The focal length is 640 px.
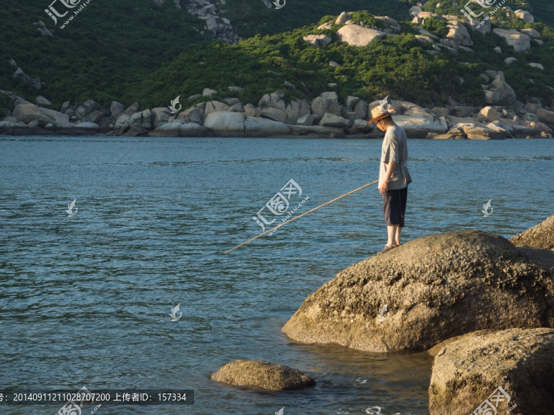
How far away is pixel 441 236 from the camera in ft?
24.1

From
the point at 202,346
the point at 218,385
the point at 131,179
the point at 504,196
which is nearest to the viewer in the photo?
the point at 218,385

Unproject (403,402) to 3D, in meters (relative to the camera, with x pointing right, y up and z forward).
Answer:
(1.21, -1.87, 6.09)

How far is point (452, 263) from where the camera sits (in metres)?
7.04

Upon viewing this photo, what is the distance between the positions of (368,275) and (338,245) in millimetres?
6180

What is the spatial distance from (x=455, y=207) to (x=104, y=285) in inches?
503

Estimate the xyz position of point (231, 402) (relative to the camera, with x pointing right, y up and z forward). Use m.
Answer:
(-0.43, -1.87, 6.09)

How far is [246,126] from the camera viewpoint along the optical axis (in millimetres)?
75771

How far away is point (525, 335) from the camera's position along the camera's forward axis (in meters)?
5.85

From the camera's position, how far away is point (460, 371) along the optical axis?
5542 mm

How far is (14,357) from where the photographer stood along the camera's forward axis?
7114mm

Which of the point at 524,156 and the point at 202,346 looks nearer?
the point at 202,346

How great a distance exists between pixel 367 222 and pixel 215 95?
65.4m

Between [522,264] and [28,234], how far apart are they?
36.9ft

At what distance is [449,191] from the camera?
2468 cm

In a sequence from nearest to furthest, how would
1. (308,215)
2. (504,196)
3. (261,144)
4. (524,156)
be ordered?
(308,215) → (504,196) → (524,156) → (261,144)

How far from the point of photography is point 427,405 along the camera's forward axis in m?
5.99

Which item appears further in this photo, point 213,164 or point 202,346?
point 213,164

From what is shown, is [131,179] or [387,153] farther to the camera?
[131,179]

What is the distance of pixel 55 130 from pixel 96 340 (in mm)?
72258

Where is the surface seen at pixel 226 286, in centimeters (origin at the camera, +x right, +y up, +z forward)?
(-83, -128, 1035)

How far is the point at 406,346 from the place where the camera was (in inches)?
285

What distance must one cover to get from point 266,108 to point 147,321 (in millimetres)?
70854
